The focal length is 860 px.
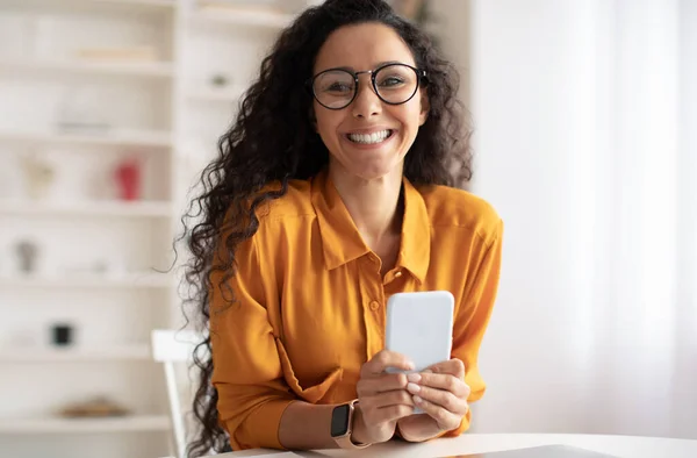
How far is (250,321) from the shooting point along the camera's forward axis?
4.51 feet

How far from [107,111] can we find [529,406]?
8.43ft

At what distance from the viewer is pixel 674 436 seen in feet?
8.66

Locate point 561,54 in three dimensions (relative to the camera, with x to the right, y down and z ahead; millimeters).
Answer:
(797, -653, 3199)

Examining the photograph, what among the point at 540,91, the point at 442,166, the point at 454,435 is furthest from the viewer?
the point at 540,91

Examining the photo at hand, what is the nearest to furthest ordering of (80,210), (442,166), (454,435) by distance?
(454,435) → (442,166) → (80,210)

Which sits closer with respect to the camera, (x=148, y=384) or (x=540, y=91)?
(x=540, y=91)

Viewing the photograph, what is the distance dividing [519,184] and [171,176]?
1821 millimetres

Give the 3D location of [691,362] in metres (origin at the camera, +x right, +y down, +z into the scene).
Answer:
(1.06, 0.41, 2.64)

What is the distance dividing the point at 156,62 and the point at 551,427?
2.55 metres

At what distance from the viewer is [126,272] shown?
429 cm

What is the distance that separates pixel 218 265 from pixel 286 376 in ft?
0.72

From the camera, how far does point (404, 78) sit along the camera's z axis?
1457mm

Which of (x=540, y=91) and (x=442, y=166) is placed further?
(x=540, y=91)

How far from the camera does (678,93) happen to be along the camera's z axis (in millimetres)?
2746

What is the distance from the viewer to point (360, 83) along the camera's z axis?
142 centimetres

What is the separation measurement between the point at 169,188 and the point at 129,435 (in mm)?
1262

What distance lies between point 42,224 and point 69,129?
0.51 m

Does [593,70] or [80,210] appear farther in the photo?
[80,210]

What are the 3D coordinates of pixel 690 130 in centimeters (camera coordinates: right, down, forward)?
(107, -31, 267)

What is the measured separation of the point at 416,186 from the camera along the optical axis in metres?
1.67

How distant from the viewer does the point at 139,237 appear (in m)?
4.39

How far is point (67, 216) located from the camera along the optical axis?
170 inches
